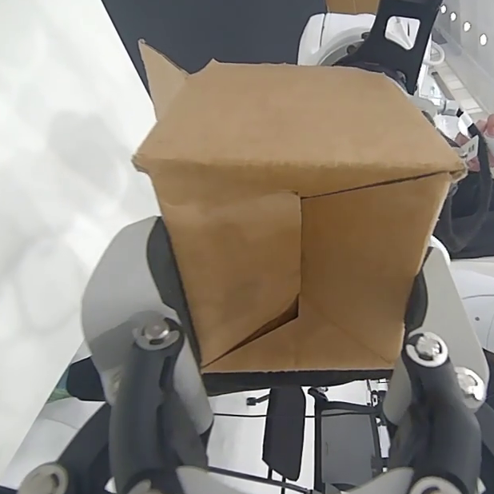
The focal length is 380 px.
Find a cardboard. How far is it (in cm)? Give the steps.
Position in the image: (300, 185)
Opposite edges: (161, 207), (434, 224)
Size in the image = sqrt((434 - 161)**2 + (224 - 207)**2) = 274 px
Real size ~ 7.1 cm
Depth = focal length * real size / size in the image = 380 * 7.1 / 274 = 9.8 cm
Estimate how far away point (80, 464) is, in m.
0.076
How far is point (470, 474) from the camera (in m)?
0.064
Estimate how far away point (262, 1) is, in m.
0.861
